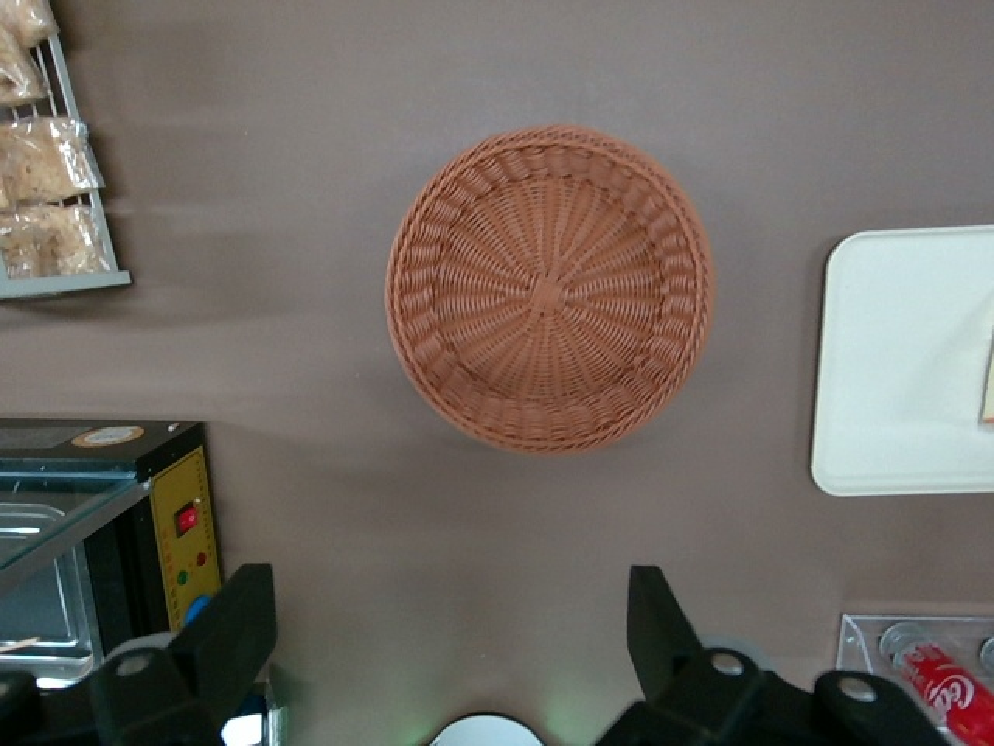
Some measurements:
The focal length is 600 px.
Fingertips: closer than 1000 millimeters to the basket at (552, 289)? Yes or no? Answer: yes
